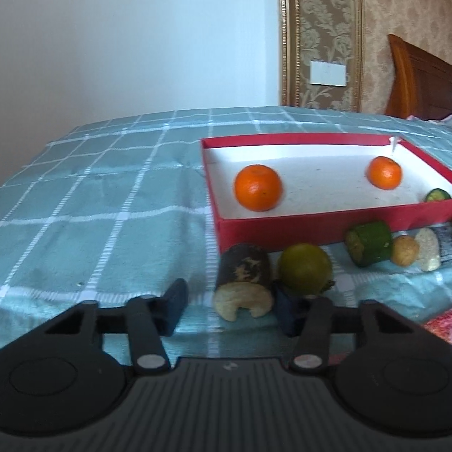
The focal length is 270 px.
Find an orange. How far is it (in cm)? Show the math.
Position in the image: (258, 187)
Edge pixels: (233, 187), (282, 187)
Size in pixels = 282 - 233 = 49 px
Physical size ~ 4.3 cm
Depth = focal length * physical size / size in pixels = 270 * 4.3 / 49 = 23.7 cm
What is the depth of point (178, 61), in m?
0.75
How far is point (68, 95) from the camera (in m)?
0.69
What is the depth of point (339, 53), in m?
0.81
